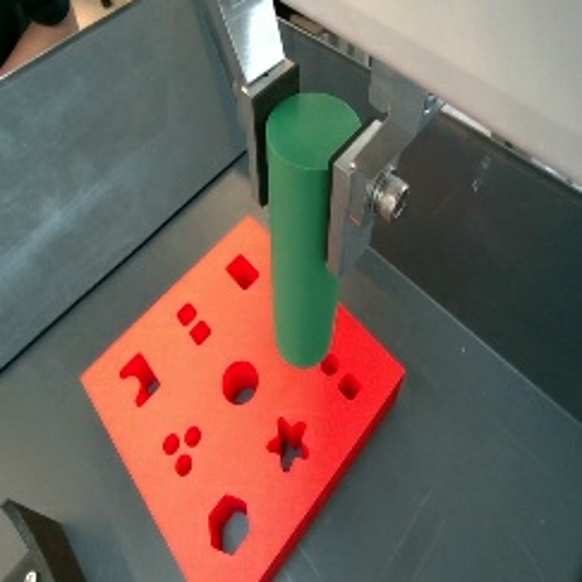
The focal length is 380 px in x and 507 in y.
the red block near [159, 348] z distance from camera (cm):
37.9
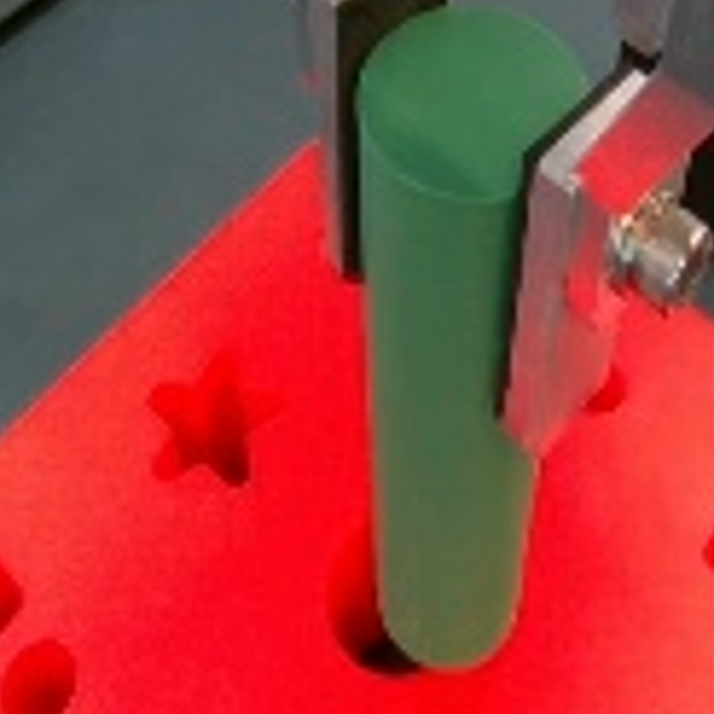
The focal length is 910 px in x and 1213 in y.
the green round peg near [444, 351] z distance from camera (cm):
13.5
